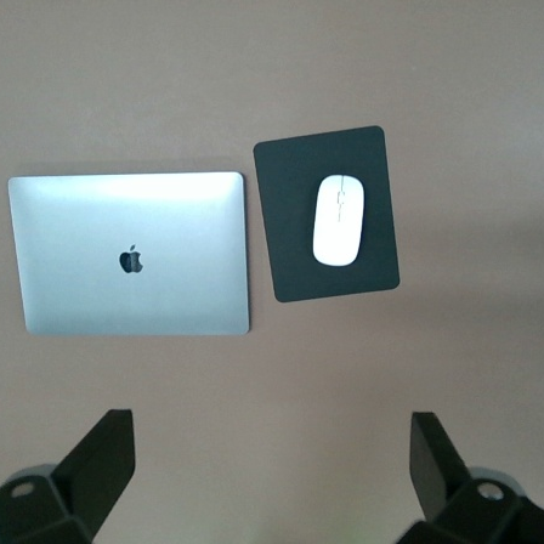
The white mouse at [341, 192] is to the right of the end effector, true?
Yep

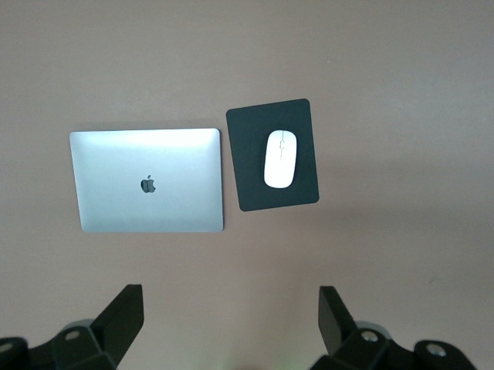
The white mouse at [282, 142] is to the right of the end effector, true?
Yep

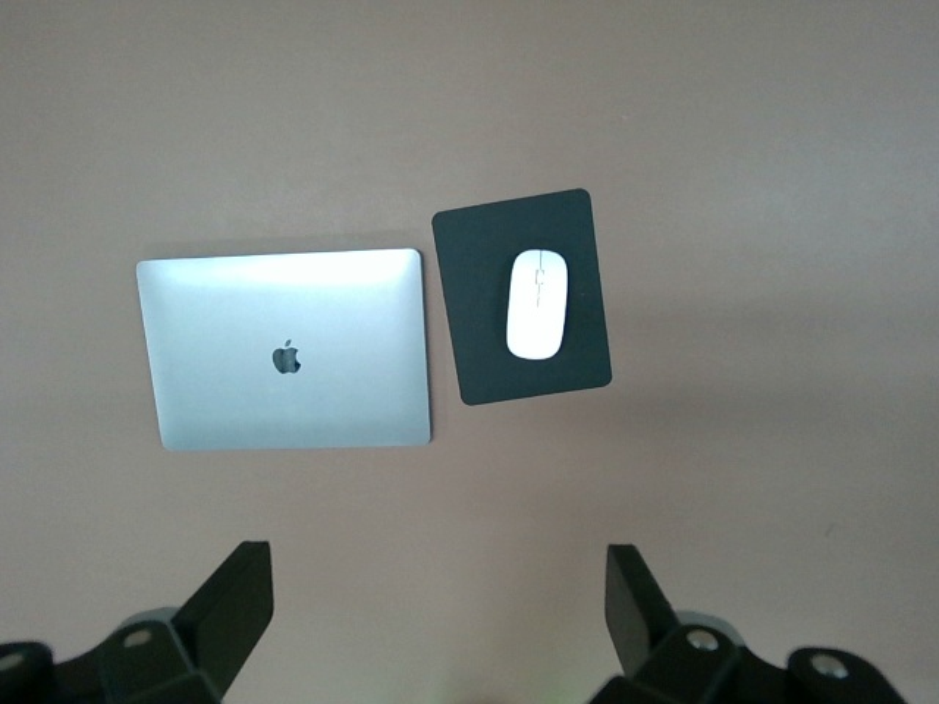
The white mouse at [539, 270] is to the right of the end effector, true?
Yep

